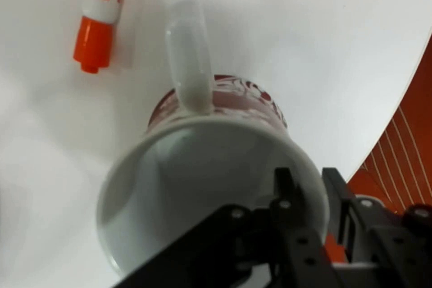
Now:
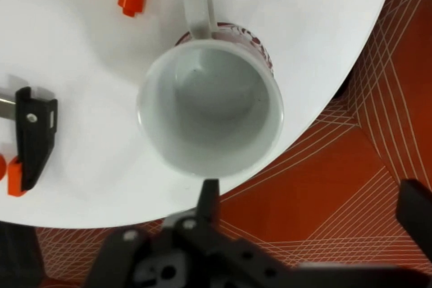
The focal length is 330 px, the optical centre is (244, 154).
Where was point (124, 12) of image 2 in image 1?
[83, 68]
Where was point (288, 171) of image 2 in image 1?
hidden
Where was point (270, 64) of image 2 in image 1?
[285, 125]
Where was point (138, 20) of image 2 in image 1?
[105, 77]
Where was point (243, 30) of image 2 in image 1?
[247, 83]
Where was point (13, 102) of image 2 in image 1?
out of view
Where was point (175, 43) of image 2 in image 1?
[156, 106]
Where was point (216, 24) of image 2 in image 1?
[212, 78]
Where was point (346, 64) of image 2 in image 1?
[382, 119]
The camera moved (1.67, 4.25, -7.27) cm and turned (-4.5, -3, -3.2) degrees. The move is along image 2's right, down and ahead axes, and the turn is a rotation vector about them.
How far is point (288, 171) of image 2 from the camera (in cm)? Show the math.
Same point in image 1: hidden, so can't triangulate
Depth by eye ≈ 67.2 cm
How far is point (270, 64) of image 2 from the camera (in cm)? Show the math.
Same point in image 1: (285, 125)
Lens distortion: small
Without the rotation = (285, 125) rotated by (4.5, 3, 3.2) degrees = (305, 101)
Disparity in y = 101 − 64 = 37 px
Pixels from centre = 101 − 154 = -53 px
Depth = (focal length × move down − pixels from centre × move ahead) / disparity = (330 × 4.25 − (-53) × (-7.27)) / 37 = (1402.5 − 385.31) / 37 = 1017.19 / 37 = 27.5 cm
